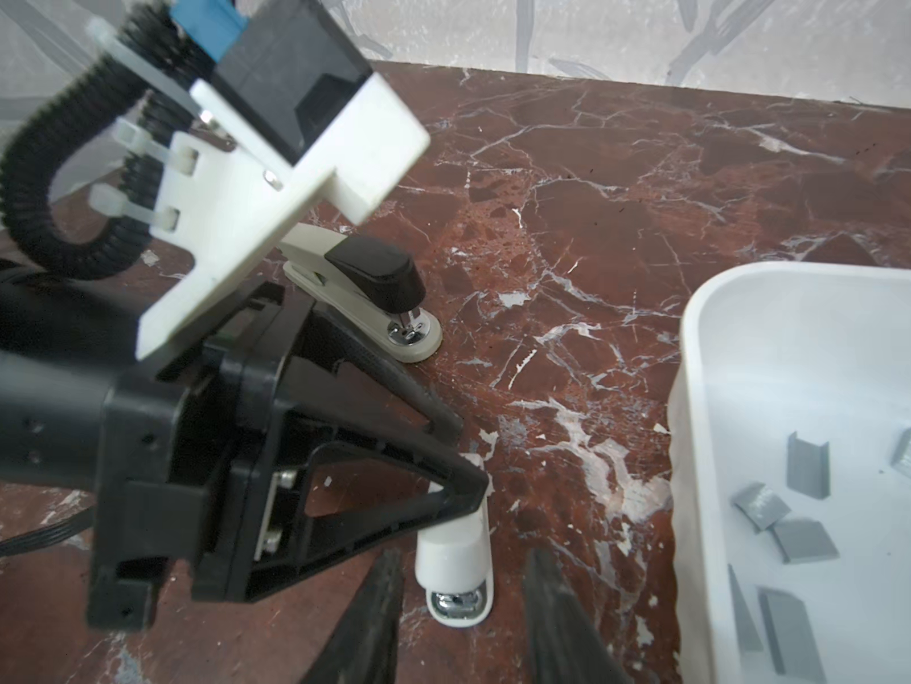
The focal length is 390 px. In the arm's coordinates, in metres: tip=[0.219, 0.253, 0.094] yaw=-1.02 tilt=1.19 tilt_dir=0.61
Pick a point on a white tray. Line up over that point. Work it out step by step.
White tray: pixel (845, 354)
Where the gripper would land: (480, 619)
Gap right in the picture ≈ 0.178 m
Gap up in the picture ≈ 0.091 m
Picture right, in the arm's axes = (cos(yaw), sin(yaw)) = (cos(-1.02), sin(-1.02)) = (0.523, -0.852)
Picture up, in the arm's axes = (-sin(yaw), cos(yaw)) = (0.852, 0.523)
Move = gap right · picture right + gap up · picture up = 0.178 · (0.523, -0.852) + 0.091 · (0.852, 0.523) = (0.171, -0.104) m
New position = tip + move = (0.219, 0.253) + (0.171, -0.104) = (0.390, 0.149) m
Length of the move = √(0.171² + (-0.104)²) = 0.200 m
Already lined up (within 0.02 m)? 0.200 ≥ 0.02, so no
